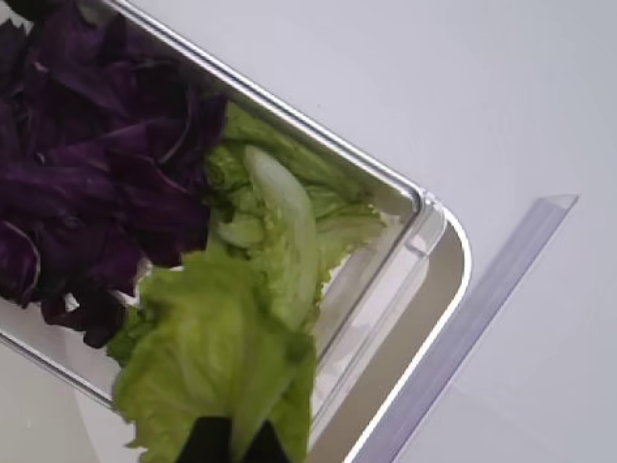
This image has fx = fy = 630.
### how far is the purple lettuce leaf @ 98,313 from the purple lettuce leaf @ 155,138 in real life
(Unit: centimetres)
~8.1 centimetres

